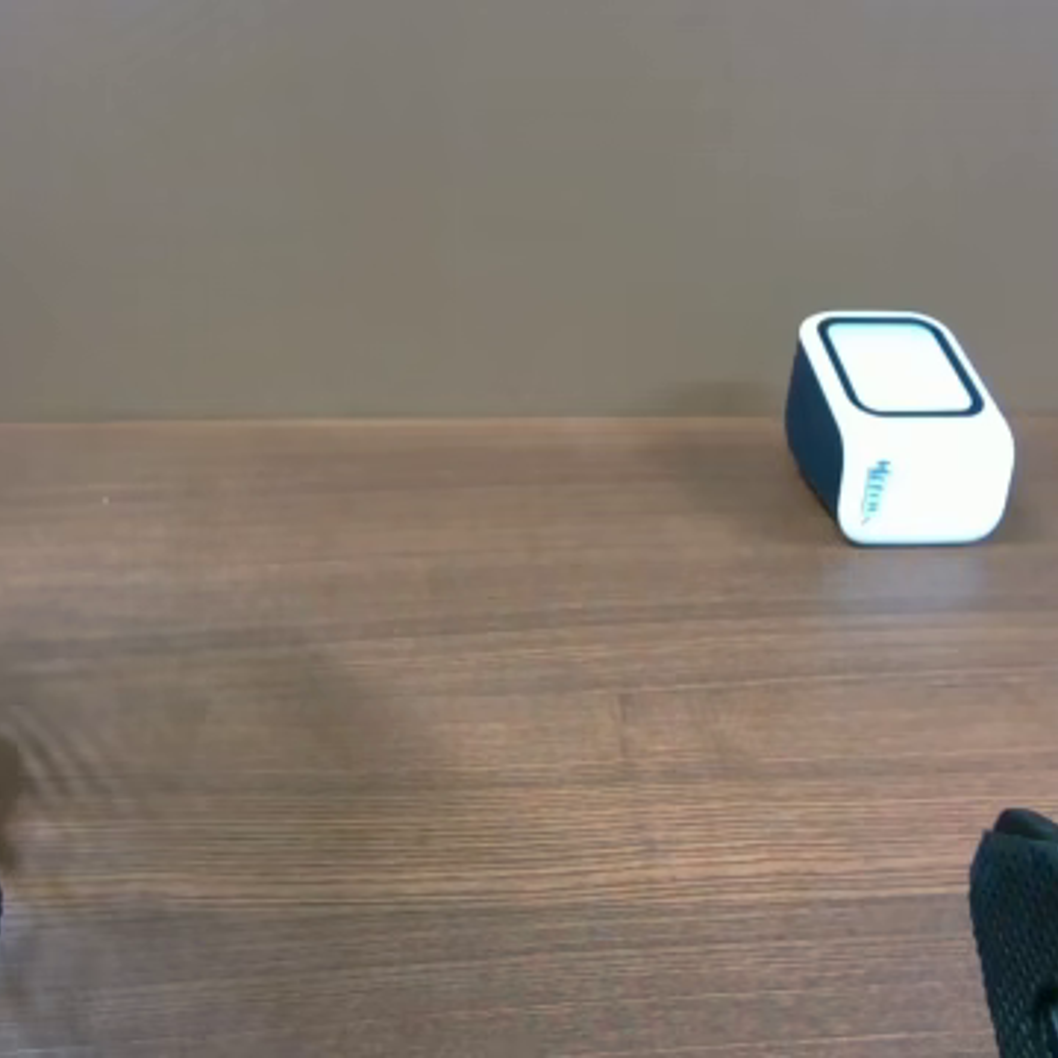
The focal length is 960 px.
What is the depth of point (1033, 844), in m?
0.085
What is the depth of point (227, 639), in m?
0.422
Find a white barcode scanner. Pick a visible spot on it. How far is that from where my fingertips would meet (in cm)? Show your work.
Where the fingertips would meet: at (481, 869), depth: about 9.5 cm
White barcode scanner: at (903, 445), depth: about 47.2 cm
Ahead = object depth - fingertip depth = 47.2 - 9.5 = 37.7 cm
Right of the fingertips: about 20.6 cm
Down from the fingertips: about -7.6 cm
Distance = sqrt(ahead^2 + right^2 + down^2) = sqrt(37.7^2 + 20.6^2 + (-7.6)^2) = 43.6 cm
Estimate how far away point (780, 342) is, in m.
0.620
